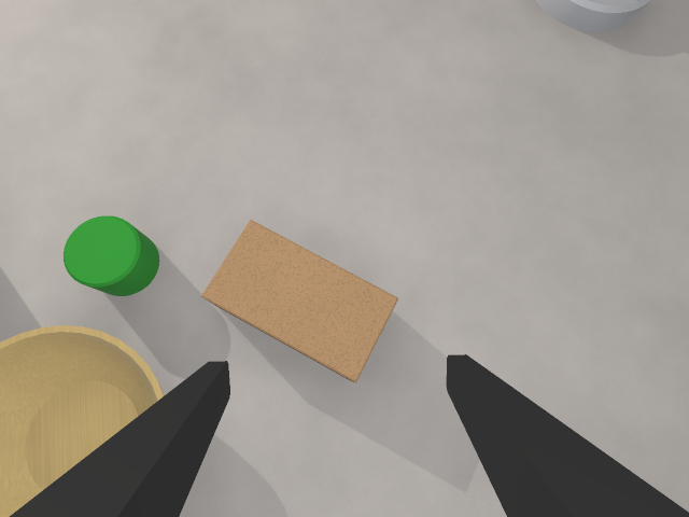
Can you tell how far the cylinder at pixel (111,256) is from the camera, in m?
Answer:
0.213
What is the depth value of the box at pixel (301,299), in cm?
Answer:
20.8
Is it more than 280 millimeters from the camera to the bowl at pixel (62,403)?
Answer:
no
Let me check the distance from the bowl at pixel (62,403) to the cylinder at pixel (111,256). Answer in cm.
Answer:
8.1
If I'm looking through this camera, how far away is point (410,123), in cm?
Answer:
27.6
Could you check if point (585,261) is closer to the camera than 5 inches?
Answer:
no
